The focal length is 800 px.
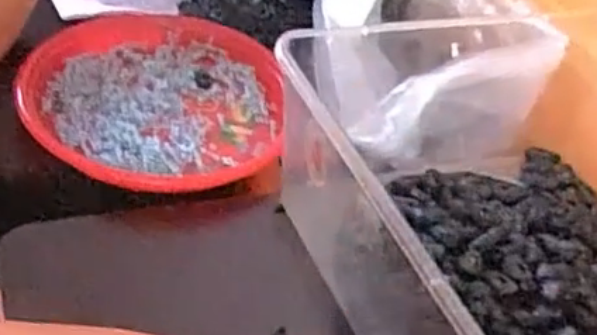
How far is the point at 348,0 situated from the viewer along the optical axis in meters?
0.801

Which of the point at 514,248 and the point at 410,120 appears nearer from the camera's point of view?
the point at 514,248

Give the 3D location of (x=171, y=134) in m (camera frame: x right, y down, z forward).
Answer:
(-0.106, -0.028, 0.662)

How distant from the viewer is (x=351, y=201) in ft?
1.980

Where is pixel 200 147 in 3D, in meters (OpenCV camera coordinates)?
(-0.082, -0.017, 0.663)

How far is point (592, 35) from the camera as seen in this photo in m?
0.691

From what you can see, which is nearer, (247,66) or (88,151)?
(88,151)

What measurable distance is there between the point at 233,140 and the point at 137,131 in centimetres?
8.4

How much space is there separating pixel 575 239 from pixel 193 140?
0.988ft

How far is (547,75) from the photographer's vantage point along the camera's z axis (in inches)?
27.50

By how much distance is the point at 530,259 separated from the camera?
54.9cm

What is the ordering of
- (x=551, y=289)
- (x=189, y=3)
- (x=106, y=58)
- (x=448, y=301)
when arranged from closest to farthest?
(x=448, y=301) → (x=551, y=289) → (x=106, y=58) → (x=189, y=3)

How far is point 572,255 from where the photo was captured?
0.573 meters

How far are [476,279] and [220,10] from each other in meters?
0.408

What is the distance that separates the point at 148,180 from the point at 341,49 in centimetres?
22.2

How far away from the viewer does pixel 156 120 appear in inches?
26.54

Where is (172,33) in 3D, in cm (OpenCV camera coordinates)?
(-12.1, -13.0, 76.5)

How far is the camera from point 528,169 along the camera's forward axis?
698 mm

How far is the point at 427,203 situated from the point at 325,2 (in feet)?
0.863

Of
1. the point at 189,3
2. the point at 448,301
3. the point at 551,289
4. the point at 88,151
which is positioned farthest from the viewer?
the point at 189,3

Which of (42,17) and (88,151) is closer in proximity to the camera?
(88,151)

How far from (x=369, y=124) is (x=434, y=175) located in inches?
2.69

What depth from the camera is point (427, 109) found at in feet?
2.175
